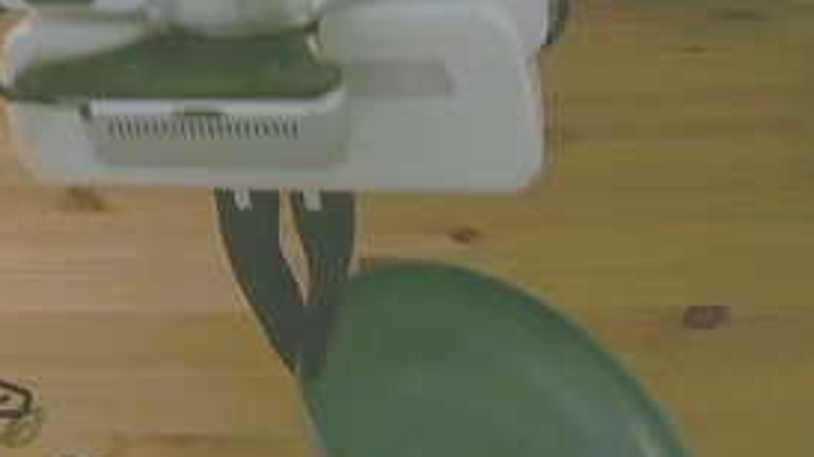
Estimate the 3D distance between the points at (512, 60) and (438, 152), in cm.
4.4
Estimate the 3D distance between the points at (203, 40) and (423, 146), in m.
0.084
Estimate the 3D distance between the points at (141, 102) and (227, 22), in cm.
5.6
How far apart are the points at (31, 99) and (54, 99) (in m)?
0.009
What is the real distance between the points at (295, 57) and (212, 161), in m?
0.054
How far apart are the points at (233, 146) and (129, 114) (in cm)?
4.0
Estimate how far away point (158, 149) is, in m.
0.421
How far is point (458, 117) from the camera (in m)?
0.389
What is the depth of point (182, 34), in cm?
38.7
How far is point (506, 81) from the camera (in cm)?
37.9
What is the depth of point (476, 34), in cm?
37.3
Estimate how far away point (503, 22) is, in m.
0.371
